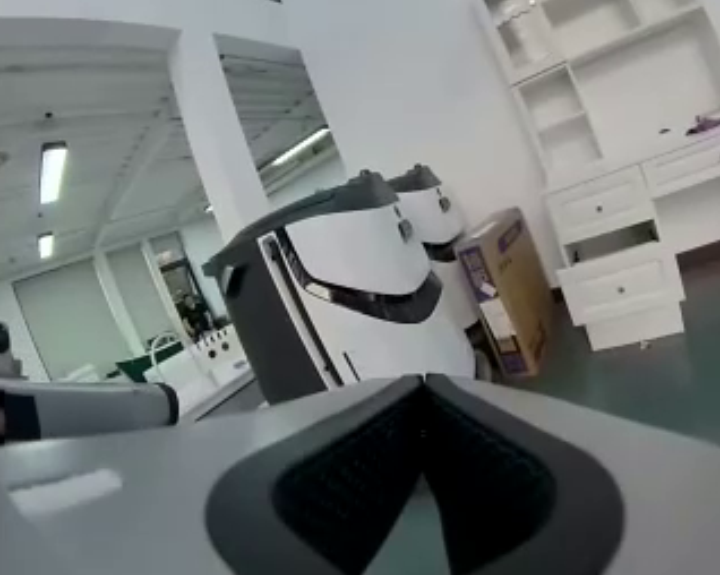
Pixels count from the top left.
- What's the depth to the point at <254, 390>? Round it. Write numbers in words.
- One hundred sixty-three centimetres.
- What's the depth to the drawer at <626, 293>? Round it. Write numbers in words.
- Ninety centimetres.
- What's the depth to the point at <275, 148>? Round it. Write numbers in words.
- Four hundred ninety-three centimetres.
- What's the depth to the point at <204, 376>? Round it. Write numbers in words.
- One hundred seventy-three centimetres.
